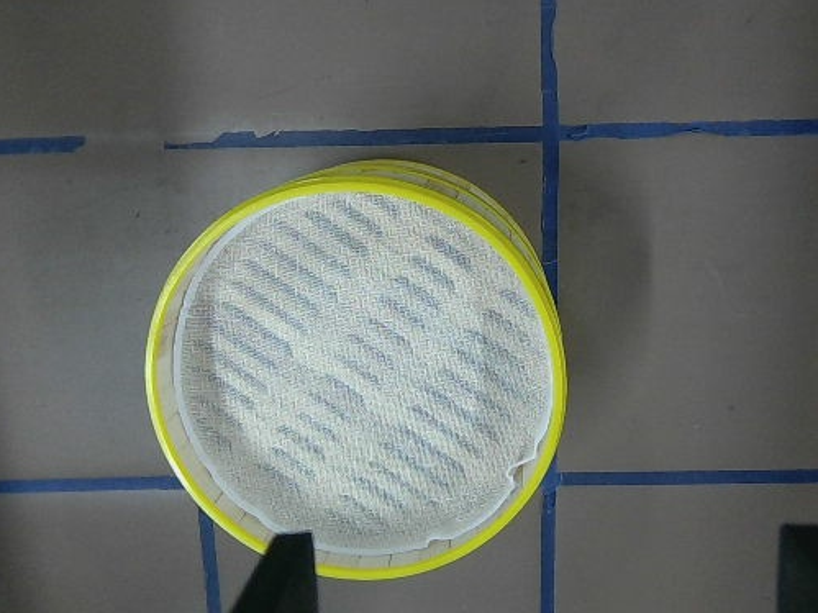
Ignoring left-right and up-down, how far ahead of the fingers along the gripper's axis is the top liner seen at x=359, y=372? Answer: approx. 26.4 centimeters
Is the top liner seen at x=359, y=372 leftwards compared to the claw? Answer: yes
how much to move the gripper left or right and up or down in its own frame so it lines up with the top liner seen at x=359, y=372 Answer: left by 8.3 centimeters, down by 2.8 centimeters
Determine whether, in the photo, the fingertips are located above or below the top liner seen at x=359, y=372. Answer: below
